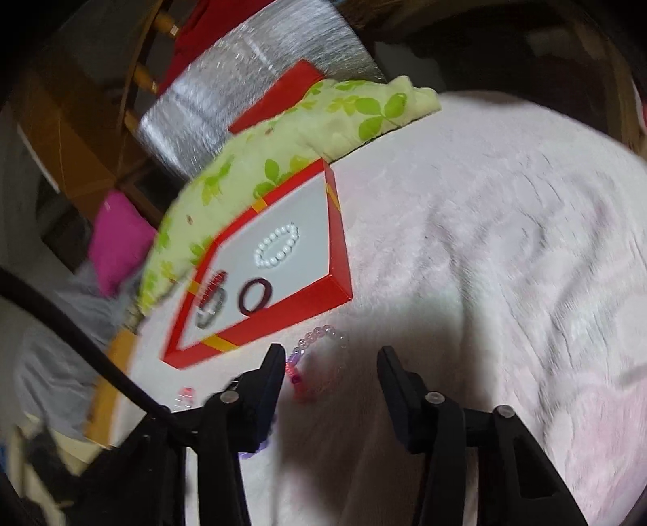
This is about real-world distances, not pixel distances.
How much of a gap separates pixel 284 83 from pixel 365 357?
0.948m

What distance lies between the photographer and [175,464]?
51 mm

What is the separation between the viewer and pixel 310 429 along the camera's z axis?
5.32 inches

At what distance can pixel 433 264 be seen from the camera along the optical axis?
16.1 cm

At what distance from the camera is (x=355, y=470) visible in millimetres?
104

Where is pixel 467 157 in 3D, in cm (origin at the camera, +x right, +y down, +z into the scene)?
(15.0, -13.7, 21.2)

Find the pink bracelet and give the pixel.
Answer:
(319, 356)

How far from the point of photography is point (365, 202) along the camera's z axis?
263 millimetres

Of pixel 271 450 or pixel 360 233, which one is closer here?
pixel 271 450

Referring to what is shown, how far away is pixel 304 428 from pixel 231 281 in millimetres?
240

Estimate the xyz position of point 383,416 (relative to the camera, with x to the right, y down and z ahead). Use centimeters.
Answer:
(3.0, 7.0, 11.7)

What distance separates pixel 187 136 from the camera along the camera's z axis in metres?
0.814

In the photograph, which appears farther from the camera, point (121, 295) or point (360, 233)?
point (121, 295)

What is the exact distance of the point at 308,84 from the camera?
2.179ft

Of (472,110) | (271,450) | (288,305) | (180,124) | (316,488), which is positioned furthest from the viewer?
(180,124)

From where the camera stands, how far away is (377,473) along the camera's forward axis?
0.097 metres

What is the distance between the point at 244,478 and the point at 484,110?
52.4 centimetres

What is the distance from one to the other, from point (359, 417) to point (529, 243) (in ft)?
0.500
